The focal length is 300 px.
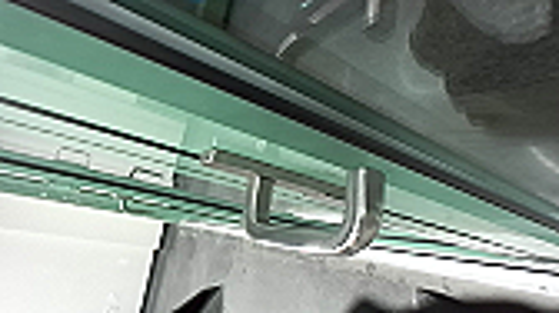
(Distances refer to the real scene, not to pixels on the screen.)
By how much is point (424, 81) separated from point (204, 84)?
0.129 meters

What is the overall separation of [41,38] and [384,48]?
0.550ft

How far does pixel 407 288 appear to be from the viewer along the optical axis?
3.849 feet

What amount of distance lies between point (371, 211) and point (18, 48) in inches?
7.69

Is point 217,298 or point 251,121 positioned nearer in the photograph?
point 217,298

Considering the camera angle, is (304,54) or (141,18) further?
(304,54)

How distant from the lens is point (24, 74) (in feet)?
0.539

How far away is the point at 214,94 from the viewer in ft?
0.522

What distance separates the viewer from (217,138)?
228 millimetres

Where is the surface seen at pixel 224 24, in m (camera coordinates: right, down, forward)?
(-0.027, -0.066, 0.152)

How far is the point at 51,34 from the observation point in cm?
12.5

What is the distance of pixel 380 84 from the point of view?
187 millimetres

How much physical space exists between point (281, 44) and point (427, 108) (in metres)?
0.107

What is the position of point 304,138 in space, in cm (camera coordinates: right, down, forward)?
(1.7, -1.2, 20.0)

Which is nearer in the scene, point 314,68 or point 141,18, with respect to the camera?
point 141,18

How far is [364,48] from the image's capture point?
17.4 centimetres

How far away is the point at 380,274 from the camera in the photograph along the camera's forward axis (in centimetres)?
128.6
